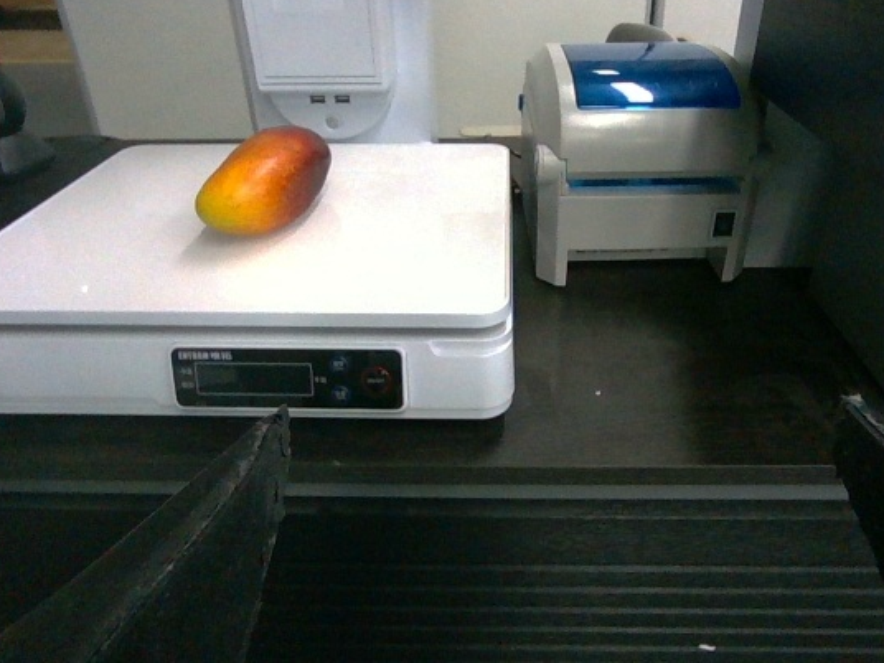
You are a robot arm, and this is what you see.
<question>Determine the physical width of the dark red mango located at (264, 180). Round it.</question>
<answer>0.06 m</answer>
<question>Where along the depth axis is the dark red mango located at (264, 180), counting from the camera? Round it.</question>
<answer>0.42 m</answer>
